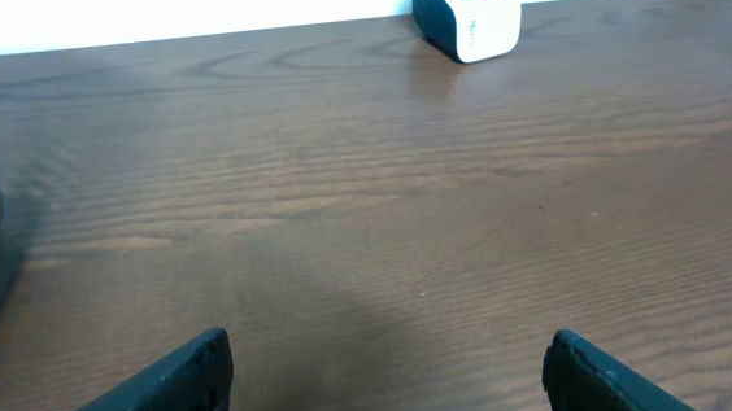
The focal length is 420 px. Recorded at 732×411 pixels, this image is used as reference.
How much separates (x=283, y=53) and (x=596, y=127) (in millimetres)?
343

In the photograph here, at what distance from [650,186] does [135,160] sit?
41.5 cm

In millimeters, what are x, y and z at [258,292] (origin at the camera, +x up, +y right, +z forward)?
(-53, -64, 258)

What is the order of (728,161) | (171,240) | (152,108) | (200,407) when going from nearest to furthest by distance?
(200,407), (171,240), (728,161), (152,108)

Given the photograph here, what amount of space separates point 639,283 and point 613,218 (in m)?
0.056

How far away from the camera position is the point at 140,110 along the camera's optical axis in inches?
16.18

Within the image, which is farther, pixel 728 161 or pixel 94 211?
pixel 728 161

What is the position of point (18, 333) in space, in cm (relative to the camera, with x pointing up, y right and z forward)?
(-7.2, -19.5, 24.4)

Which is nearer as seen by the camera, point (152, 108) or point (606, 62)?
point (152, 108)

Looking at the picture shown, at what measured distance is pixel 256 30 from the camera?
1.770ft

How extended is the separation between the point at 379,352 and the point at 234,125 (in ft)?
0.841

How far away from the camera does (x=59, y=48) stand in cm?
51.4

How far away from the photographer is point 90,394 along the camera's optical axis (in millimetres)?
217

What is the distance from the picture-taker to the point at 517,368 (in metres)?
0.218

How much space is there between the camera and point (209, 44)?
0.513 meters

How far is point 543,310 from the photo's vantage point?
0.242 meters

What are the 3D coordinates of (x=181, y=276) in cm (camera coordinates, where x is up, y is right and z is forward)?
(-4.5, -11.5, 26.9)

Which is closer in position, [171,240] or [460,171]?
[171,240]

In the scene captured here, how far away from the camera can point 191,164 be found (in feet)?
1.149

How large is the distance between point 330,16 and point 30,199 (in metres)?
0.395

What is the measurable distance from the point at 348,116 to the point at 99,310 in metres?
0.248

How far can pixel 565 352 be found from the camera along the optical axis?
8.4cm

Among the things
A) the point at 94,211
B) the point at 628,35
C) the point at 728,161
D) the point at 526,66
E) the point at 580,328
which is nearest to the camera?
the point at 580,328
